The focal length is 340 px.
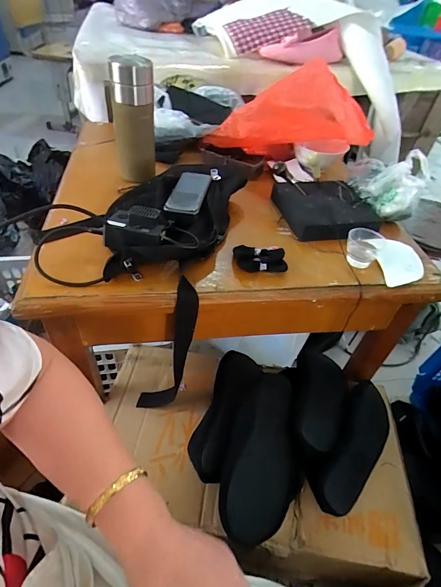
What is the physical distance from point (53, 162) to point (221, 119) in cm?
107.0

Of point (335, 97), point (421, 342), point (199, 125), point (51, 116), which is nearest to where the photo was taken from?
point (335, 97)

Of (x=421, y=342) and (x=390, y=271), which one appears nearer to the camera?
(x=390, y=271)

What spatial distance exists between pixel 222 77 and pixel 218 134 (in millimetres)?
184

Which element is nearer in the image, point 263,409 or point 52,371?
point 52,371

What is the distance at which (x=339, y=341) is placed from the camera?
1.09 m

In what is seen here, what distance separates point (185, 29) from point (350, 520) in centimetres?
127.5

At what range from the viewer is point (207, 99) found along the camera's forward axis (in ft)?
2.58

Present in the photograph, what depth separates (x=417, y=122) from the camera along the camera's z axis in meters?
1.04

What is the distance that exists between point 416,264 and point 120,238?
1.488ft

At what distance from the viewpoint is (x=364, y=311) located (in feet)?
1.72

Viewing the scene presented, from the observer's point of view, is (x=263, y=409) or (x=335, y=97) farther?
(x=335, y=97)

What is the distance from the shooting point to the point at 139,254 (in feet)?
1.48

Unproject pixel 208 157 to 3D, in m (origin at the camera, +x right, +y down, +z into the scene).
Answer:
(-0.025, -0.286, 0.710)

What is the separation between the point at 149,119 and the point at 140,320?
0.34 meters

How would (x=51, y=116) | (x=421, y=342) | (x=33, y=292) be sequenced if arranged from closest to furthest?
(x=33, y=292)
(x=421, y=342)
(x=51, y=116)

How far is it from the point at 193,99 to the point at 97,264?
53.8 cm

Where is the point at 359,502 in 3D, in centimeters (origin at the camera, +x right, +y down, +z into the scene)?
(22.8, 34.2, 55.3)

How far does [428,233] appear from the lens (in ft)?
2.94

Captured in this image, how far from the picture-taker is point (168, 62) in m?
0.80

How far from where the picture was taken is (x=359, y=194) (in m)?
0.62

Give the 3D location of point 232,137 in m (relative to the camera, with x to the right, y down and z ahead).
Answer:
(0.025, -0.327, 0.709)

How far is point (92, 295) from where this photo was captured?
0.43 meters
